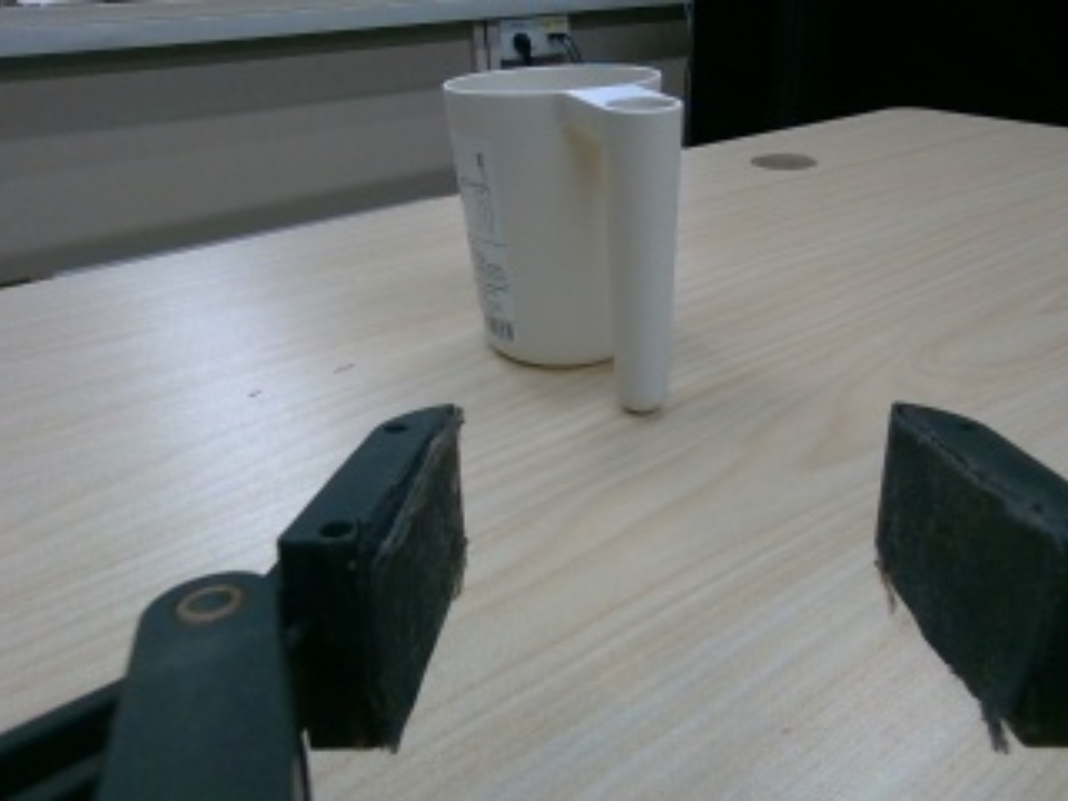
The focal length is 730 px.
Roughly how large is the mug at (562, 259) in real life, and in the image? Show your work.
Physical span ≈ 11.5 cm
Edge pixels: (562, 68), (562, 365)
Span in the image = 365 − 68 = 297 px
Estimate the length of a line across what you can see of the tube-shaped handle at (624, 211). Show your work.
Physical span ≈ 9.7 cm
Edge pixels: (624, 88), (624, 405)
Span in the image = 405 − 88 = 317 px
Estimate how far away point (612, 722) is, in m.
0.14
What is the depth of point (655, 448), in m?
0.23
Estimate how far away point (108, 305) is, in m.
0.34
